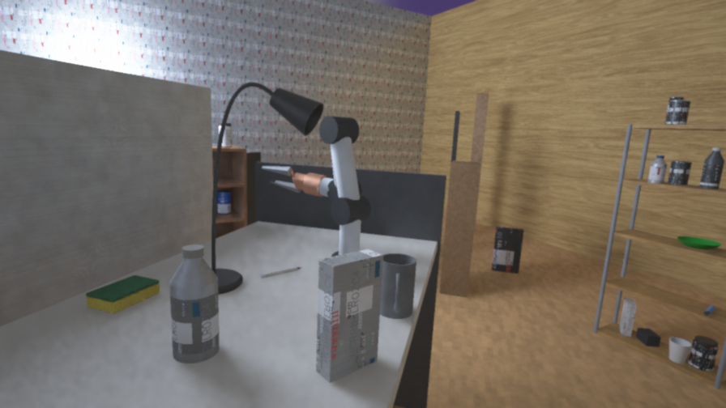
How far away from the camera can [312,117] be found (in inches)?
31.71

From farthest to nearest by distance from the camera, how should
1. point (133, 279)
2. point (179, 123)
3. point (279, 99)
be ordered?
point (179, 123) → point (133, 279) → point (279, 99)

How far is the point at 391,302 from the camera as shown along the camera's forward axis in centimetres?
75.7

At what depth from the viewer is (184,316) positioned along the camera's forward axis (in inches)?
22.67

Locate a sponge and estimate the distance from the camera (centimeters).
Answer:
(122, 294), 74.7 centimeters

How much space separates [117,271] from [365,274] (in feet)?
3.005

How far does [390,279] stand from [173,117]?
969 mm

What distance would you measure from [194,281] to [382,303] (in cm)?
35.4

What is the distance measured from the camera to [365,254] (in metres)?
0.584

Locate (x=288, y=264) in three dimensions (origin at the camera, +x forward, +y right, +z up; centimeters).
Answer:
(103.6, -19.7, -15.9)

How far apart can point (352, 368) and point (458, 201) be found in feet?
6.267

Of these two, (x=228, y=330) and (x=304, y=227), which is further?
(x=304, y=227)

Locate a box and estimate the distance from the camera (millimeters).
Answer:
(348, 312), 559 millimeters

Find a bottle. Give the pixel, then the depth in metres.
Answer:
[194,308], 0.577 metres

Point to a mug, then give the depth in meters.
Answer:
(396, 281), 0.721 meters

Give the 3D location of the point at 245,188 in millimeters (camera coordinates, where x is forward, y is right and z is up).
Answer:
(1959, -587, 79)

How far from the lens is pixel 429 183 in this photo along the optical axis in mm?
1296

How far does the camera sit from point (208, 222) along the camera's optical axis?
1.526 metres

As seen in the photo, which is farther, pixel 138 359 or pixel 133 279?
pixel 133 279

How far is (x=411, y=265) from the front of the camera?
74.9cm

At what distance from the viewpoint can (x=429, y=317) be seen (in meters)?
1.373
